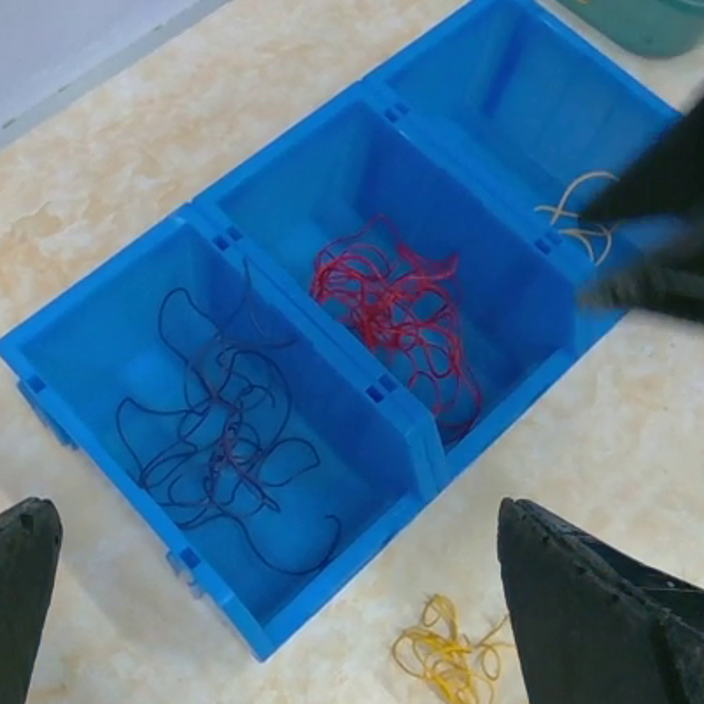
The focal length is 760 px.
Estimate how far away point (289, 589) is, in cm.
50.6
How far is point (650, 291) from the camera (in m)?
0.318
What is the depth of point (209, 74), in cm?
65.7
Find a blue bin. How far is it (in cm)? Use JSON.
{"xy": [100, 354], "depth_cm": 51.5}
